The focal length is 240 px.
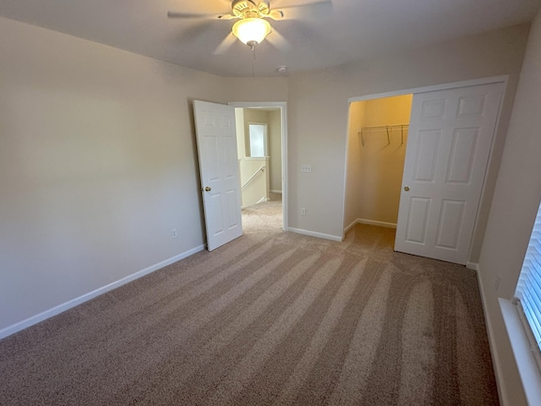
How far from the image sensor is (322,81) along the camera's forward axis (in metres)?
3.36

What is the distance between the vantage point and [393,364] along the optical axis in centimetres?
158

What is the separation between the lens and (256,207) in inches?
234

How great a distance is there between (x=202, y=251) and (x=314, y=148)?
2.25 m

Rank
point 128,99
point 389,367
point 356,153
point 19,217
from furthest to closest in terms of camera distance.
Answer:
point 356,153, point 128,99, point 19,217, point 389,367

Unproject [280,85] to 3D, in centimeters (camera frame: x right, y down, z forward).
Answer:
(13, -172, 359)

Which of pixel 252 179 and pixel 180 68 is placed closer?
pixel 180 68

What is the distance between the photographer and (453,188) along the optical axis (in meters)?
2.80

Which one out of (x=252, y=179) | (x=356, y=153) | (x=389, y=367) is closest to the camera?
(x=389, y=367)

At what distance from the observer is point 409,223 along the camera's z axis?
3.14m

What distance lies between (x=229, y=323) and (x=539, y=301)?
75.8 inches

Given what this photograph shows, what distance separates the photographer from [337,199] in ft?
11.8

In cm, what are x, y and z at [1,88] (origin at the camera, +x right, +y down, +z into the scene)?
(-201, -85, 174)

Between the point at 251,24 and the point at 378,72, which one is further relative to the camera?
the point at 378,72

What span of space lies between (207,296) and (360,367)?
1.47m

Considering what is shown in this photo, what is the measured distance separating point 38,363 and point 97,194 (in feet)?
4.65

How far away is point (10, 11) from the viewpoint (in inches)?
65.2

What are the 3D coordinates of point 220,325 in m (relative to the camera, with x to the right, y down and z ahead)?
(-0.43, 1.03, 1.94)

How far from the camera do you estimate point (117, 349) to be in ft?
5.62

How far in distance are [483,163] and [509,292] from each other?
1.55 metres

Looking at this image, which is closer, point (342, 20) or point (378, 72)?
point (342, 20)

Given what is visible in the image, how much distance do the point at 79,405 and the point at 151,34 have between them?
109 inches

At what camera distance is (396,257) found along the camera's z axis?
10.3 ft
